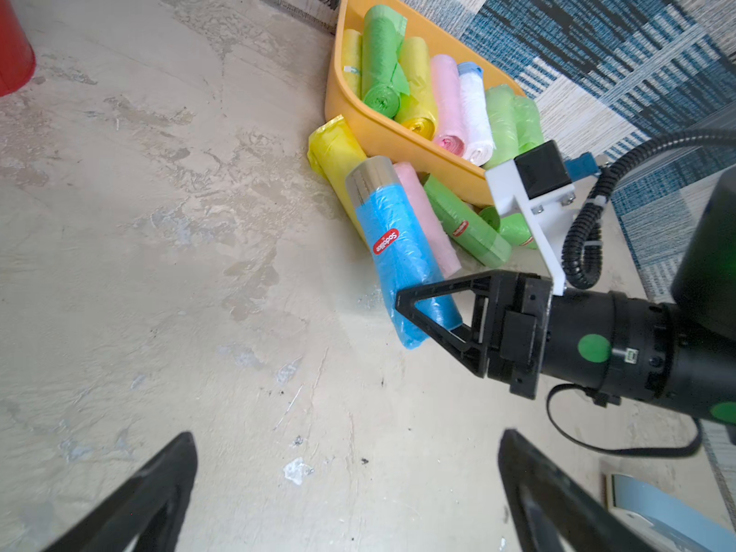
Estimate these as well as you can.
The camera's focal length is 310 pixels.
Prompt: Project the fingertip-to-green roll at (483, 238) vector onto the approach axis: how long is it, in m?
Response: roughly 0.299 m

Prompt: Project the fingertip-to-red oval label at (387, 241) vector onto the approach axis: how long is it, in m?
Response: roughly 0.176 m

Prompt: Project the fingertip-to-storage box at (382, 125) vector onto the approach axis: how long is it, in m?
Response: roughly 0.297 m

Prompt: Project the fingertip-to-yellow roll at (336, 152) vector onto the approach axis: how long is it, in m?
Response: roughly 0.279 m

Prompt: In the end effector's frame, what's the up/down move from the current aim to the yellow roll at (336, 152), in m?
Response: up by 0.043 m

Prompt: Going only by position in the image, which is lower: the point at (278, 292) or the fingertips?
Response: the fingertips

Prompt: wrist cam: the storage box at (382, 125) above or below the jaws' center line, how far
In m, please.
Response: up by 0.066 m

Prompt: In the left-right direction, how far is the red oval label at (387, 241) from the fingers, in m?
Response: right by 0.031 m

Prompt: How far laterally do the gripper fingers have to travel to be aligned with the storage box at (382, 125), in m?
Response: right by 0.035 m

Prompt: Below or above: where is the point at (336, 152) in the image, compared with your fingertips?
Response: above

